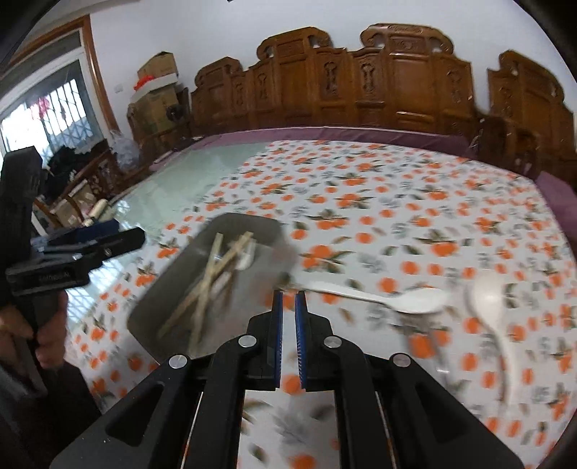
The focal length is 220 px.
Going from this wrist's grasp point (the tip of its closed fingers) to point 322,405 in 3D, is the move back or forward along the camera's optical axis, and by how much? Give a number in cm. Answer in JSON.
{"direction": "forward", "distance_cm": 2.7}

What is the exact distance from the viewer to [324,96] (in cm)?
108.3

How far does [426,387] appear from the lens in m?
0.05

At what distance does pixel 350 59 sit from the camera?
0.88 metres

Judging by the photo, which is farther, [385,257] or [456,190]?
[456,190]

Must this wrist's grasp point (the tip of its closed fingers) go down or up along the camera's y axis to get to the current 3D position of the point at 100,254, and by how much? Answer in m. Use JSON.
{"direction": "up", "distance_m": 0.029}

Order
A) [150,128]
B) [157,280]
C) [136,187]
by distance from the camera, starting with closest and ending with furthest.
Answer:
1. [157,280]
2. [136,187]
3. [150,128]

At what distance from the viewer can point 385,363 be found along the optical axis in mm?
69

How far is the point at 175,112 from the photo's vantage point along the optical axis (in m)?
1.41

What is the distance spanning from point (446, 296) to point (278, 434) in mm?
225

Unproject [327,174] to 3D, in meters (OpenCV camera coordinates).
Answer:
(0.085, -0.144, 0.448)

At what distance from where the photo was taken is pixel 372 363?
0.233ft

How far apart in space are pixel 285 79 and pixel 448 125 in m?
1.01

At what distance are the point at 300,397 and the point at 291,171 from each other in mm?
447

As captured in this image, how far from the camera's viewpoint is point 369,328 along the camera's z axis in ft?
0.66

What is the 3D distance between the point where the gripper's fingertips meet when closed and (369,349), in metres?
0.12

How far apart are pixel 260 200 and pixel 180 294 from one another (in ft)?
0.78

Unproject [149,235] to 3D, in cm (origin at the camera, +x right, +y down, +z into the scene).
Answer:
(-31.3, -1.7, 43.5)

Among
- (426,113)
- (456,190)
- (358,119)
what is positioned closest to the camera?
(456,190)

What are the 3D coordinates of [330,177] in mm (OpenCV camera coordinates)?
(89, -135, 437)

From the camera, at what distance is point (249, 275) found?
0.28 m

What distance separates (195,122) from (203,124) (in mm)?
117

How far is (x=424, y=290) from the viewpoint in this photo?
0.20m

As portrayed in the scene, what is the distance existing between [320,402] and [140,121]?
87.46 inches

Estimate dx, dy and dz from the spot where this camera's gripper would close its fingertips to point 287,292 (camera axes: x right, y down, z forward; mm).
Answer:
(-1, 21, 128)
